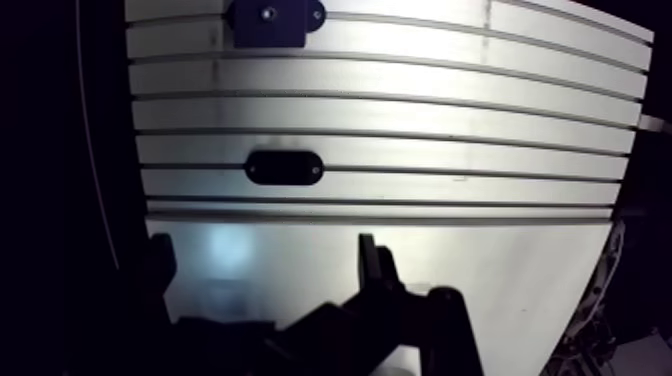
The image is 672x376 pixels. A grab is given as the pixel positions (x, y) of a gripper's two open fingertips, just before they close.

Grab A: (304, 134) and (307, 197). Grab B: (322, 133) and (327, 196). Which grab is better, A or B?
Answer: A

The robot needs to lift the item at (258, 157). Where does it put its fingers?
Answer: [[282, 144], [286, 188]]

